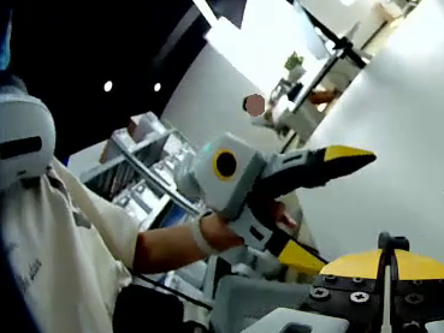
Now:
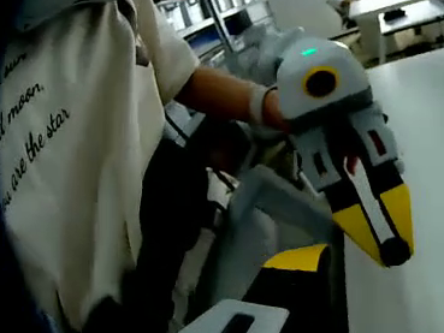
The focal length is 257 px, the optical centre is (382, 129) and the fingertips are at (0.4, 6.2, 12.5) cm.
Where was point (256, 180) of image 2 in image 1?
[229, 287]
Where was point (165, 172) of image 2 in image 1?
[132, 303]
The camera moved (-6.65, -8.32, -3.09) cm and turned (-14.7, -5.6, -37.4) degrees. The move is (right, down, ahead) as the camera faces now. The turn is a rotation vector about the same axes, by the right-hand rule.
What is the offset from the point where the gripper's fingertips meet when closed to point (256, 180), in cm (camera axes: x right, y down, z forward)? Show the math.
Match in image 1: (229, 287)
Lens distortion: significant, but it mostly cancels in the depth
Without the rotation = (229, 287) rotated by (14.7, 5.6, 37.4) degrees = (232, 106)
Disparity in y = 106 - 180 = -74 px
Pixels from centre = 106 - 129 = -23 px
Depth = (focal length * move down - pixels from centre * move ahead) / disparity = (257 * (-8.32) - (-23) * (-3.09)) / (-74) = (-2138.24 - 71.07) / (-74) = -2209.31 / (-74) = 29.9 cm
Right of the camera ~ -16.2 cm
Down from the camera ~ 6.7 cm
From the fingertips = (right, down, depth) - fingertips = (-16.2, 6.7, 29.9) - (0.4, 6.2, 12.5) = (-16.6, 0.5, 17.4) cm
Would closing now pinch that exact spot? no
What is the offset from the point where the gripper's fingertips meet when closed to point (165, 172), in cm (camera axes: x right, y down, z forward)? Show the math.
Match in image 1: (132, 303)
Lens distortion: too large to triangulate
Depth by eye ~ 19.2 cm
Right of the camera ~ -22.4 cm
Down from the camera ~ 4.5 cm
From the fingertips = (right, down, depth) - fingertips = (-22.4, 4.5, 19.2) - (0.4, 6.2, 12.5) = (-22.8, -1.7, 6.7) cm
Would closing now pinch that exact spot? no
